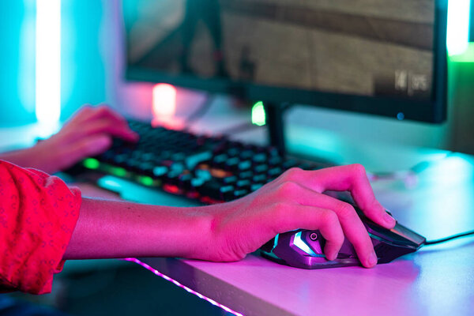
real length of the gaming mouse located at 314,245?
A. 303 millimetres
B. 142 millimetres
=> B
distance from camera to the gaming keyboard located at 195,163?
A. 939 millimetres
B. 2033 millimetres
=> A
